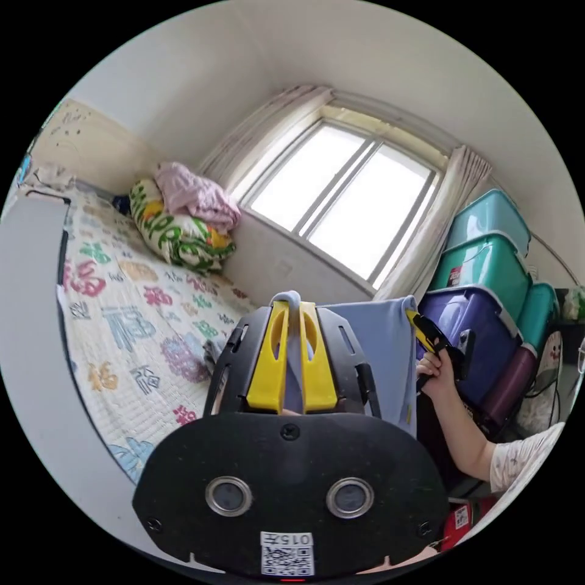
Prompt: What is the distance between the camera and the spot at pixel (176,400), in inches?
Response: 11.2 inches

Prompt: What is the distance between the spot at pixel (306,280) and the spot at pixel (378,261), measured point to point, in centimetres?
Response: 66.1 centimetres

